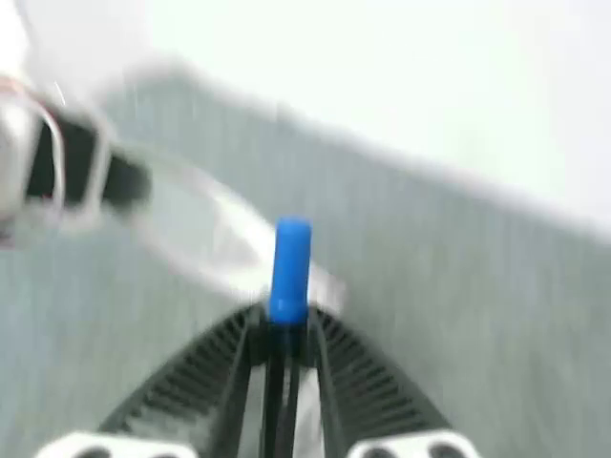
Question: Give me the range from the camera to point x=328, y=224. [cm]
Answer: 44.7 cm

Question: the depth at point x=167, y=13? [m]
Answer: 0.624 m

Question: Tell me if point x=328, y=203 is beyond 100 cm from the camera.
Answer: No

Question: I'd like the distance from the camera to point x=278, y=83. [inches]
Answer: 22.3 in

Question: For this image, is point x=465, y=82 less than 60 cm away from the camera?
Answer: Yes

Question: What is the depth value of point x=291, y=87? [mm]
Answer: 557 mm

